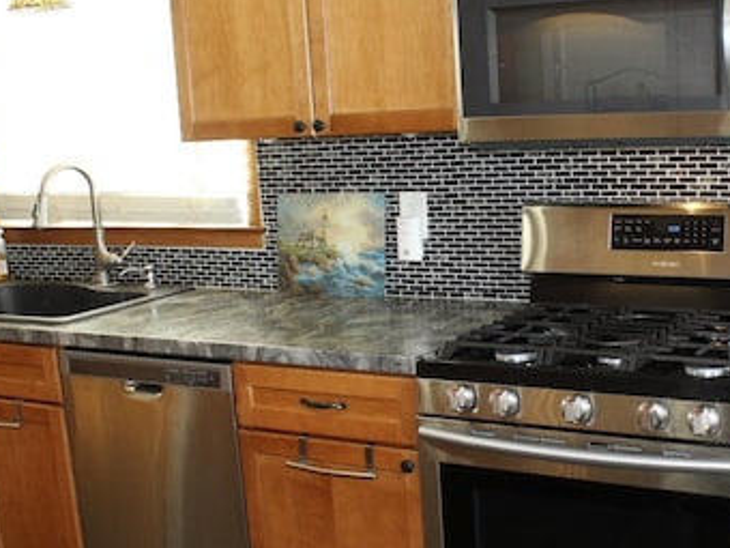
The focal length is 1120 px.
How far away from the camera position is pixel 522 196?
2.93 meters

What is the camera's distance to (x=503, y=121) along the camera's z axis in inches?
99.3

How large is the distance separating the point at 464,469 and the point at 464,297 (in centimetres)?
84

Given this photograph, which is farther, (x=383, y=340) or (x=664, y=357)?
(x=383, y=340)

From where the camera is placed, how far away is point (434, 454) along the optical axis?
7.71 feet

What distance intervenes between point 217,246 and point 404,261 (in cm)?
69

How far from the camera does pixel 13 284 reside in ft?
12.7

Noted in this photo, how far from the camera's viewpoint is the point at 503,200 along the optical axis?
9.72 ft

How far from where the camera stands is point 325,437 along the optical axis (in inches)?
101

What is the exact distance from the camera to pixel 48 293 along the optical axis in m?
3.84

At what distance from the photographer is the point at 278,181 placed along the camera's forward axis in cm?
340

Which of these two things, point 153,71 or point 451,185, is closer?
point 451,185

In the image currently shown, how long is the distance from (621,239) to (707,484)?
87cm

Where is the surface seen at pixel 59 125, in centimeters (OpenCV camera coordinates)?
(-102, -50, 395)

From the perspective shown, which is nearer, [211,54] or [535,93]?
[535,93]

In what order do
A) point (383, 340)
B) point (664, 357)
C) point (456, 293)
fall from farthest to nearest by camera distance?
point (456, 293) > point (383, 340) > point (664, 357)

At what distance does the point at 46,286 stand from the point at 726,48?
246 cm

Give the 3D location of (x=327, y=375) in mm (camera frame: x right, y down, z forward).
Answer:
(-84, 229, 2545)

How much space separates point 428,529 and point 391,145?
46.4 inches

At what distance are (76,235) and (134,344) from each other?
47.6 inches

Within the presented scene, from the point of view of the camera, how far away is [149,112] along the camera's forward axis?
3692 mm

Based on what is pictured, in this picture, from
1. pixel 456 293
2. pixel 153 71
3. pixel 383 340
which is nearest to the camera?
pixel 383 340

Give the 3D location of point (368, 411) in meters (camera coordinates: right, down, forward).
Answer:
(0.01, 0.31, 2.50)
